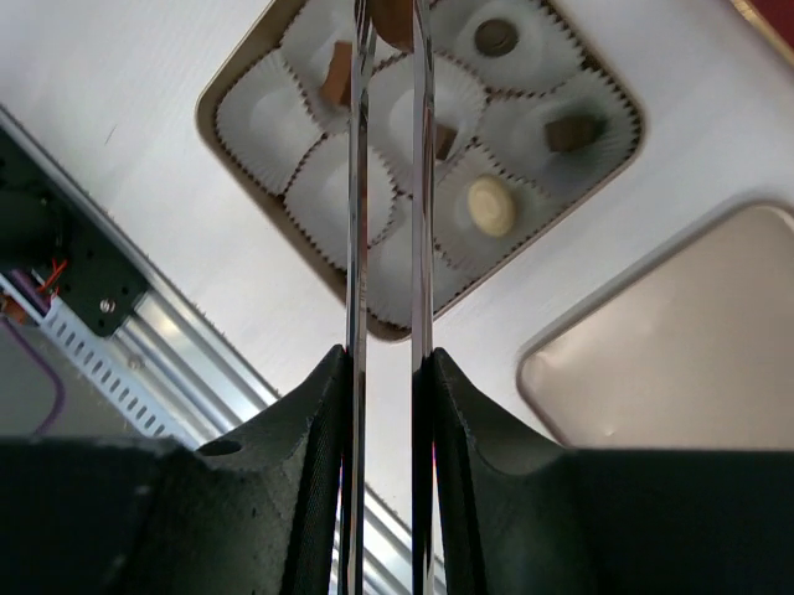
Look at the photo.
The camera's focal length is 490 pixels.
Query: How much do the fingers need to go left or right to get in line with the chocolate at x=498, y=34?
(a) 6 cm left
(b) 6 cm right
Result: b
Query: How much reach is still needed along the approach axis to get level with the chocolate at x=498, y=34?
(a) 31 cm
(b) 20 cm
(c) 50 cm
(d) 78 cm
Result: b
